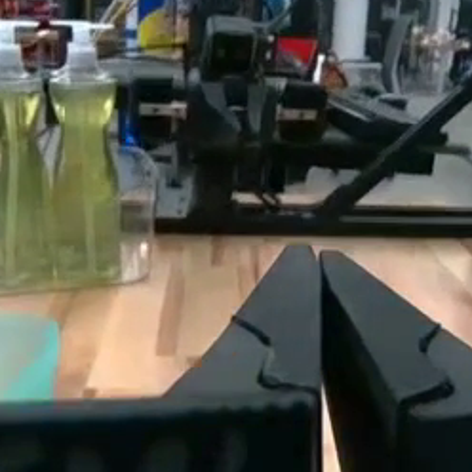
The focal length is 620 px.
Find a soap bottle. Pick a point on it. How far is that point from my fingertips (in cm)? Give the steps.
Where the fingertips would meet: pixel (324, 275), depth ≈ 11.0 cm
Soap bottle: pixel (86, 227), depth ≈ 48.6 cm
Forward = object depth − fingertip depth = 48.6 − 11.0 = 37.6 cm
Right of the fingertips ≈ -15.3 cm
Down from the fingertips ≈ 2.8 cm
Distance = √(forward² + right² + down²) = √(37.6² + (-15.3)² + 2.8²) = 40.7 cm
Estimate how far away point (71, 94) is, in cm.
47.5
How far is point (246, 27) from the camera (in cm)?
53.3
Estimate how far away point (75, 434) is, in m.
0.036
